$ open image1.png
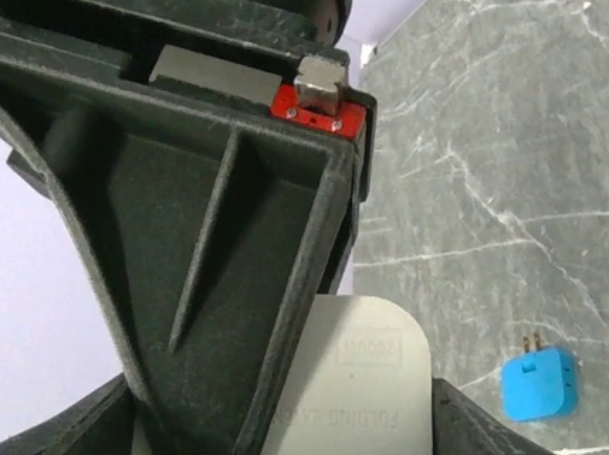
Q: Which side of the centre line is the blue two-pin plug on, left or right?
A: Right
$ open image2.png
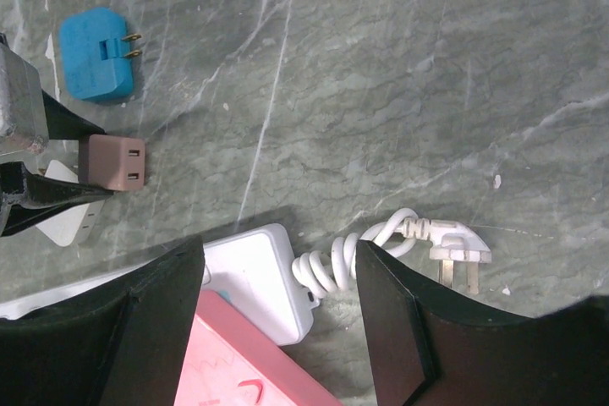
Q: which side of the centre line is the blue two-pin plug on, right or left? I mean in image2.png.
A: Left
